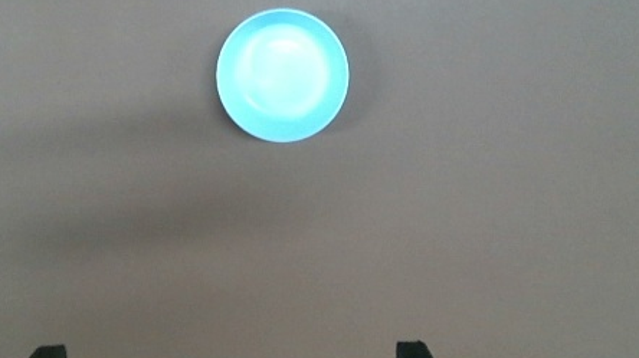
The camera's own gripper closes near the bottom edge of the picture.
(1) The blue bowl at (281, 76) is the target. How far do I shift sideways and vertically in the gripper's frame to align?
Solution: 0.026 meters to the right; 0.086 meters up
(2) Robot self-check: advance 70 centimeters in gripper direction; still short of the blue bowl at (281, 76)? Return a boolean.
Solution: False
